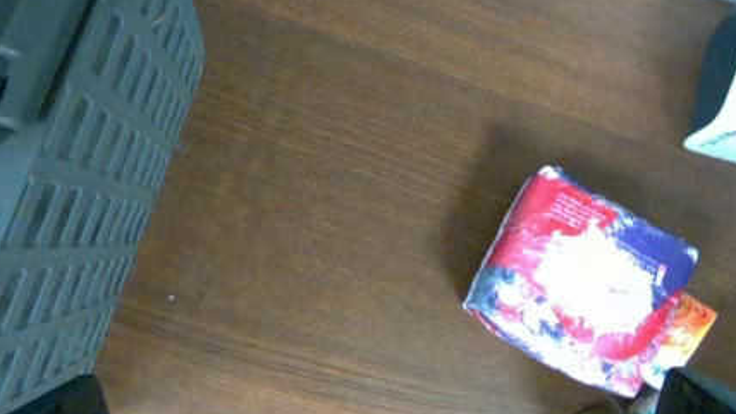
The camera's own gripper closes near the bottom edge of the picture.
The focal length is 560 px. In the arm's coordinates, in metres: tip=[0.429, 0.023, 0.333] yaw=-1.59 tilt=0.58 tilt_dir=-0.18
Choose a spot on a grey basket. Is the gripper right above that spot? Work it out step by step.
Grey basket: at (19, 31)
Spot straight below the gripper: (341, 300)
Error right in the image ≈ -0.110 m
Error up in the image ≈ 0.099 m
Image right, in the arm's axes = (cos(yaw), sin(yaw)) = (cos(-1.59), sin(-1.59)) = (-0.019, -1.000)
Image up, in the arm's axes = (-sin(yaw), cos(yaw)) = (1.000, -0.019)
Move = error right * image right + error up * image up = -0.110 * (-0.019, -1.000) + 0.099 * (1.000, -0.019) = (0.101, 0.108) m
New position = tip + move = (0.429, 0.023) + (0.101, 0.108) = (0.530, 0.131) m
Length of the move = sqrt(0.101^2 + 0.108^2) = 0.148 m
Lined up (within 0.02 m)? 0.148 >= 0.02, so no
